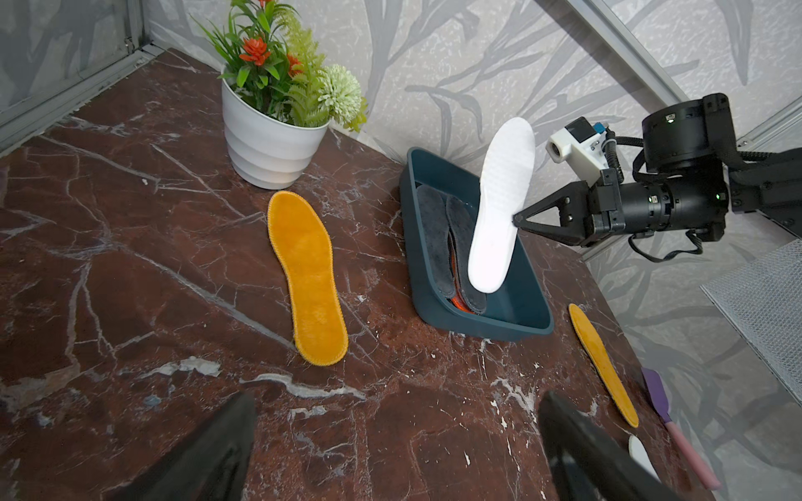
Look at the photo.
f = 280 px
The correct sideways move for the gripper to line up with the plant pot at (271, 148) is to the left.
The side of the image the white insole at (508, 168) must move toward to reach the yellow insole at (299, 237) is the left.
